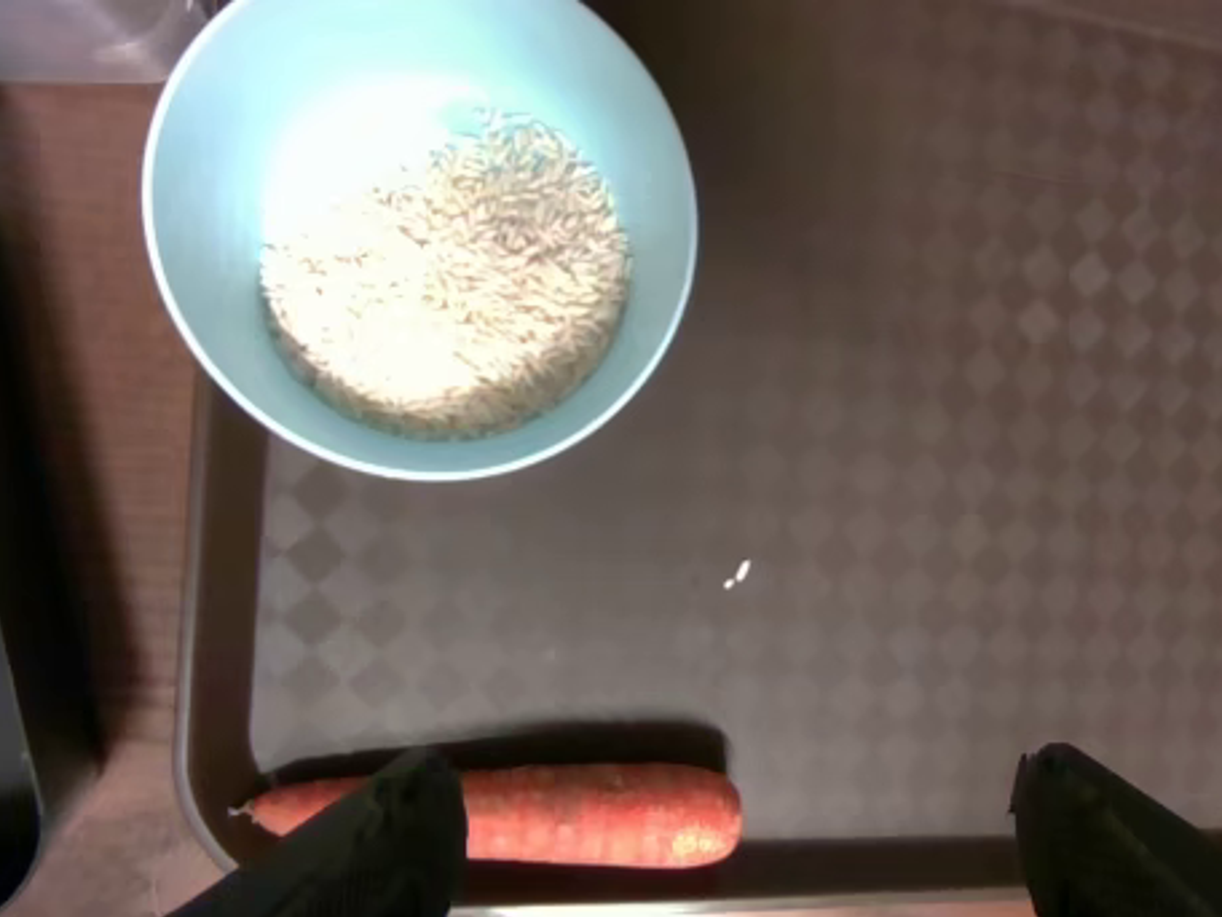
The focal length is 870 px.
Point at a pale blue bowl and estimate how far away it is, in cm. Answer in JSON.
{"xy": [317, 81], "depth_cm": 21.4}
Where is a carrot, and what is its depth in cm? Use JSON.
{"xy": [628, 816], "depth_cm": 23.5}
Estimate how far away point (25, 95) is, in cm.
21.7
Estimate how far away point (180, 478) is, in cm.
23.1
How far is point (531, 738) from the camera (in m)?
0.25
